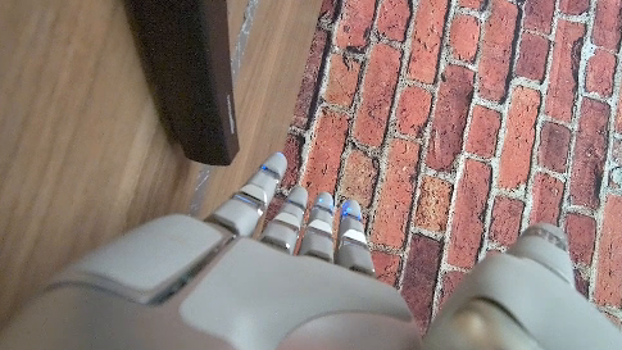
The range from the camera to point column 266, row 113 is 0.367 meters.
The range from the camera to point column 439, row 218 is 0.480 meters.
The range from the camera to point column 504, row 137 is 0.489 meters.
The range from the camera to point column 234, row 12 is 0.233 meters.
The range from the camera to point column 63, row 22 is 0.117 meters.
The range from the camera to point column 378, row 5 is 0.540 meters.
